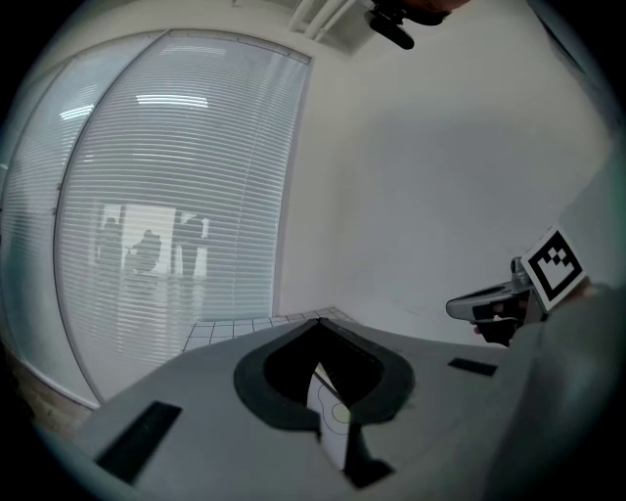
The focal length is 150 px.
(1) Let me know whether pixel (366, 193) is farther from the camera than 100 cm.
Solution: No
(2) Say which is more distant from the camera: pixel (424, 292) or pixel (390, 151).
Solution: Pixel (390, 151)
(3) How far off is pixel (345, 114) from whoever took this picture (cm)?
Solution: Approx. 69.6 cm
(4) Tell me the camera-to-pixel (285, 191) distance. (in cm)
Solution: Approx. 55.8 cm
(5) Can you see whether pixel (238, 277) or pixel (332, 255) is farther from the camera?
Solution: Pixel (332, 255)
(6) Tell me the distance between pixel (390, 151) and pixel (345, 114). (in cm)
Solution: Approx. 49.9 cm
